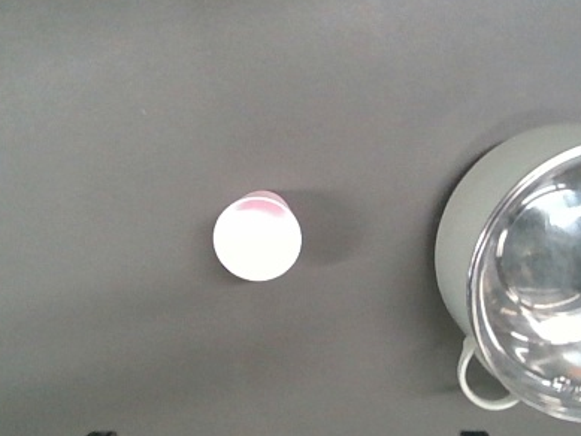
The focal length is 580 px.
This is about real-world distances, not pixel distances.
Distance between the spot at pixel 353,144 and the spot at pixel 78,278 please
No need to be exact.
=> ~0.32 m
Find the distance between the spot at pixel 478,291 and the spot at pixel 126,305. No need to be exact.
=> ~0.36 m
Locate the grey pot and estimate the distance from the camera (m).
=> 471,226, 0.49 m
